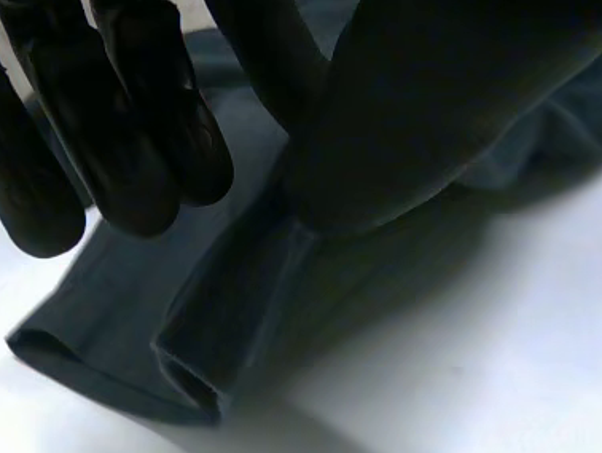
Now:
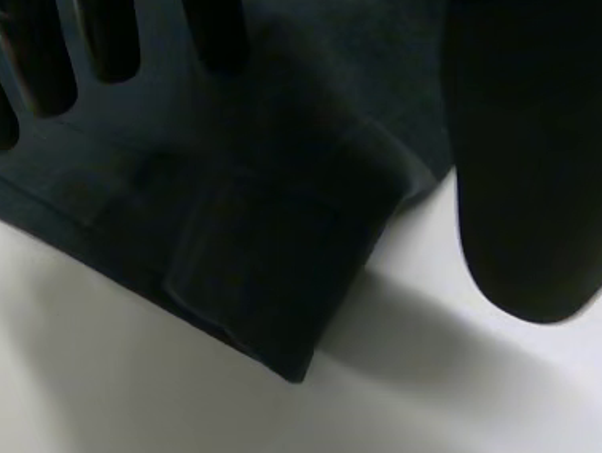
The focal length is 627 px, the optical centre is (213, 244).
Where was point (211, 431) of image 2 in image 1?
out of view
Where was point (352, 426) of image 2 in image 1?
out of view
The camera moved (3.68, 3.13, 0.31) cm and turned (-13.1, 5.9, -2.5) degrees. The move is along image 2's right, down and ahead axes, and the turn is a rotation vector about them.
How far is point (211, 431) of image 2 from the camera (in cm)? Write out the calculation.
Match in image 1: out of view, so can't triangulate
Depth ≈ 14.6 cm
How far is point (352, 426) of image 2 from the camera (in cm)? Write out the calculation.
Match in image 1: out of view, so can't triangulate
Depth ≈ 13.8 cm
